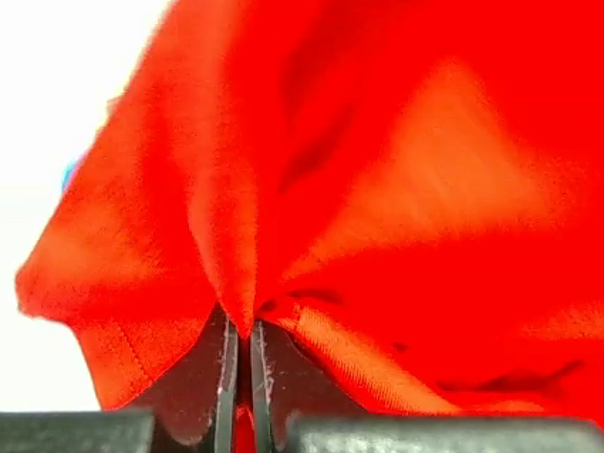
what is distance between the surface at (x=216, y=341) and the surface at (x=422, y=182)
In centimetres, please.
about 7 cm
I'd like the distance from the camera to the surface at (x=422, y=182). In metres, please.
about 0.14 m
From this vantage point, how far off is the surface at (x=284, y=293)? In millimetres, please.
about 133 mm
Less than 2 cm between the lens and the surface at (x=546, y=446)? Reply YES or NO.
NO
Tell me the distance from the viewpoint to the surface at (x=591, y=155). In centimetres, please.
about 14 cm
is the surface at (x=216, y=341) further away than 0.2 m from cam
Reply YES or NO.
NO
